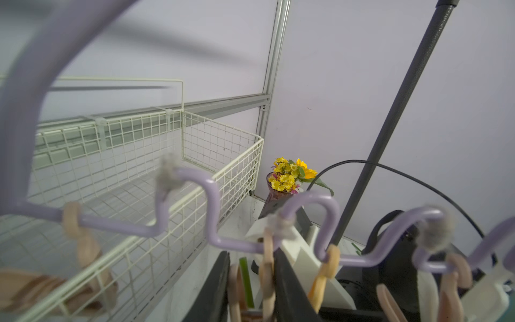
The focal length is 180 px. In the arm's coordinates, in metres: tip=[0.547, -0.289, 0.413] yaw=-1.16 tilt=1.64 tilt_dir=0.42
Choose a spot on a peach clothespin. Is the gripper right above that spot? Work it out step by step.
Peach clothespin: at (268, 267)
Going straight down, the gripper lands at: (253, 260)
Gap right in the picture ≈ 0.006 m
Gap up in the picture ≈ -0.008 m
Picture right, in the arm's axes = (cos(yaw), sin(yaw)) = (cos(-1.16), sin(-1.16)) = (0.399, -0.917)
Picture up, in the arm's axes = (-sin(yaw), cos(yaw)) = (0.917, 0.399)
Move = gap right * picture right + gap up * picture up = 0.006 * (0.399, -0.917) + (-0.008) * (0.917, 0.399) = (-0.005, -0.009) m
Target = tip + move = (0.547, -0.289) + (-0.005, -0.009) = (0.542, -0.298) m
Length of the move = sqrt((-0.005)^2 + (-0.009)^2) = 0.010 m
Lined up (within 0.02 m)? 0.010 < 0.02, so yes
